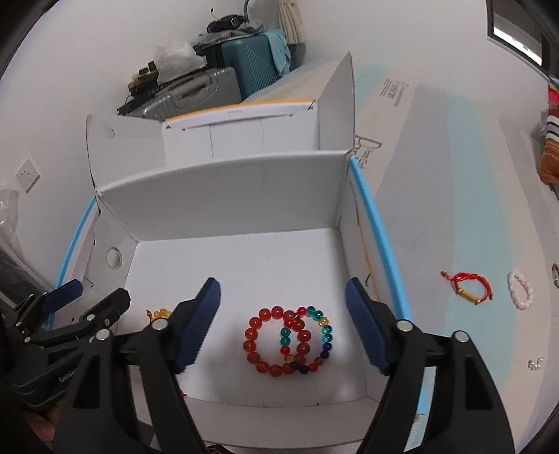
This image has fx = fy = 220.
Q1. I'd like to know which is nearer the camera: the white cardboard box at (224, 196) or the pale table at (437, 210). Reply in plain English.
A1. The white cardboard box is in front.

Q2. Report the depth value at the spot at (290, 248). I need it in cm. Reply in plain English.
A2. Its depth is about 27.5 centimeters.

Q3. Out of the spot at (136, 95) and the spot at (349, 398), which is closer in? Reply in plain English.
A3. The spot at (349, 398) is closer to the camera.

